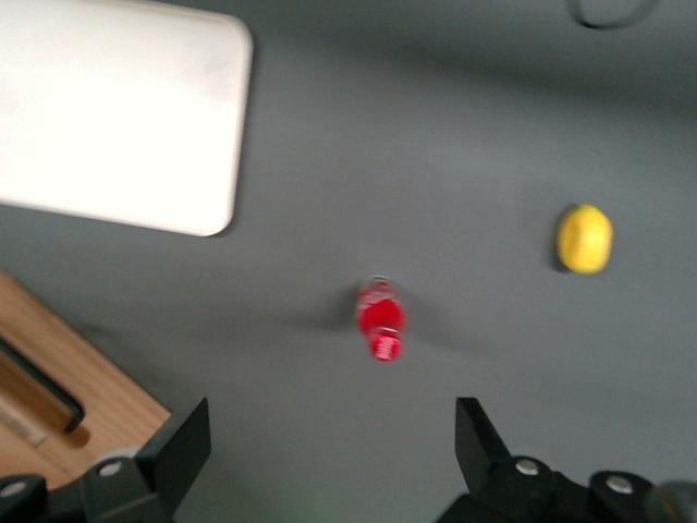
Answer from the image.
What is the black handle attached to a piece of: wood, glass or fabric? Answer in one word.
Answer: Wood
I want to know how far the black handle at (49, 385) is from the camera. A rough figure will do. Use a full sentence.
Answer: In this image, the depth of the black handle at (49, 385) is roughly 465 mm.
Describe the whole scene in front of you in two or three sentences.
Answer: I'm looking at a plain grey surface with a small red bottle near the middle and a yellow, lemon-like object to the right. A pale rectangular item with rounded corners is at the upper left, and a wooden piece with a black handle is at the lower left. My two black gripper fingers show along the bottom edge.
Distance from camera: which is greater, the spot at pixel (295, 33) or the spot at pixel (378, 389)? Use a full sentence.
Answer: Of the spot at pixel (295, 33) and the spot at pixel (378, 389), the one farther from the camera is the spot at pixel (378, 389).
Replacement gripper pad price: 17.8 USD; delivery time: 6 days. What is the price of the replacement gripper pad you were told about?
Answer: The replacement gripper pad costs 17.8 USD.
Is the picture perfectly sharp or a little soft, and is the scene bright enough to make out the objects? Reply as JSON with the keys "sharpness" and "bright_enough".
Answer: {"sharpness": "a little soft", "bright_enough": true}
